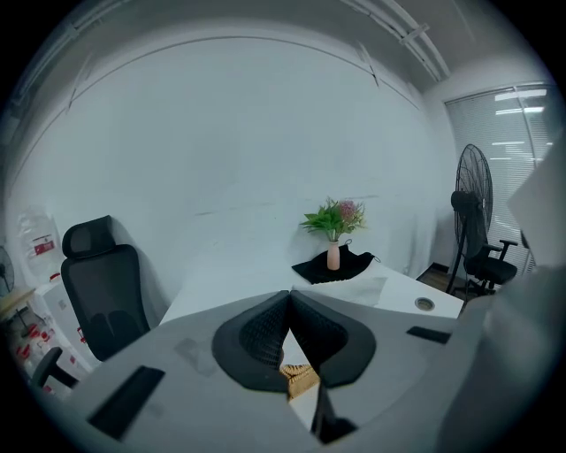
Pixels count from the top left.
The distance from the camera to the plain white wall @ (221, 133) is 45.7 cm.
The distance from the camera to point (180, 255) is 47.8 cm.
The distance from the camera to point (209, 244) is 50.9 cm.
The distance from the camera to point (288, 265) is 62.3 cm.
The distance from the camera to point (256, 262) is 57.6 cm.
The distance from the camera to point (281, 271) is 59.3 cm.
